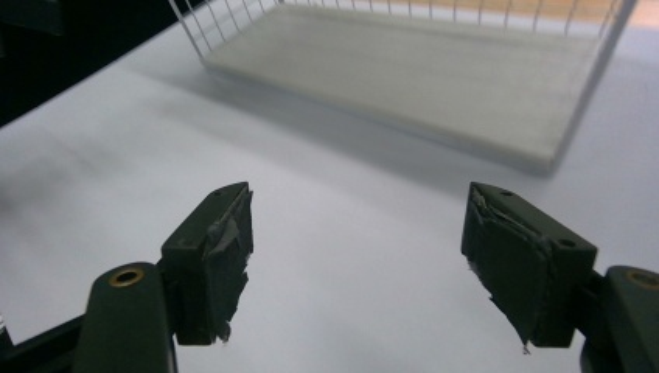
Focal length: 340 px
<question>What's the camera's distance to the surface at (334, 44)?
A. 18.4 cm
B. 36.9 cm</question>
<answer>B. 36.9 cm</answer>
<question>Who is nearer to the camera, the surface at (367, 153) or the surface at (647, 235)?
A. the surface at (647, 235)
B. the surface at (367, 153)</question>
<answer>A. the surface at (647, 235)</answer>
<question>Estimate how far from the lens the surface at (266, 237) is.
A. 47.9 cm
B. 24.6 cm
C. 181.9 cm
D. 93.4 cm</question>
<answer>B. 24.6 cm</answer>
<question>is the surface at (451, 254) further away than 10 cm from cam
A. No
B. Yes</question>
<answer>B. Yes</answer>
